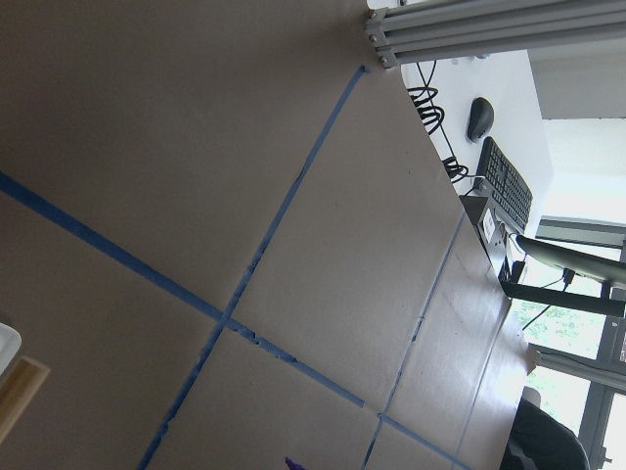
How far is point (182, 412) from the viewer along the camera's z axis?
41.9cm

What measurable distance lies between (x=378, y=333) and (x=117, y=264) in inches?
16.05

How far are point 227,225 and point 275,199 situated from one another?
66 millimetres

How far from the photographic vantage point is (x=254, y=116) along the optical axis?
16.88 inches

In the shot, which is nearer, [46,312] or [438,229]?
[46,312]

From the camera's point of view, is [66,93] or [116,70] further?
[116,70]

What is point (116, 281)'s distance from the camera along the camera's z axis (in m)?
0.350

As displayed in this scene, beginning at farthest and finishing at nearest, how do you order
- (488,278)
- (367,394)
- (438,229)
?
1. (488,278)
2. (438,229)
3. (367,394)

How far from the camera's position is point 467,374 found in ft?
2.943

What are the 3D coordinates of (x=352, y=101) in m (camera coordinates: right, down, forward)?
(0.046, -0.161, 0.539)

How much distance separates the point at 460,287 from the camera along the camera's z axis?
0.821 metres

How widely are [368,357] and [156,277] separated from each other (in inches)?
13.99

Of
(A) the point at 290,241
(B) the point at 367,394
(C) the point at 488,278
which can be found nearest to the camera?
(A) the point at 290,241

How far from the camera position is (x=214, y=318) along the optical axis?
1.398 feet

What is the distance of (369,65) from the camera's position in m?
0.551

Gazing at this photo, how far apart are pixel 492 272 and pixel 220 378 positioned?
2.168 ft

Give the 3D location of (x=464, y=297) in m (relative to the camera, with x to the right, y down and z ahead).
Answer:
(0.278, 0.110, 0.841)

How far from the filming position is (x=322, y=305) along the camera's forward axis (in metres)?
0.547

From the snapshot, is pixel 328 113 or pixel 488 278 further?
pixel 488 278

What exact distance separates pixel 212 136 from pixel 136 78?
0.078 m

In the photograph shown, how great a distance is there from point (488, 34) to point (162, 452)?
0.522 m

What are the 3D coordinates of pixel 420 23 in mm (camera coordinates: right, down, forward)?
(118, -236, 501)

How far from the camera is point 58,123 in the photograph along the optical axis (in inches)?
12.05
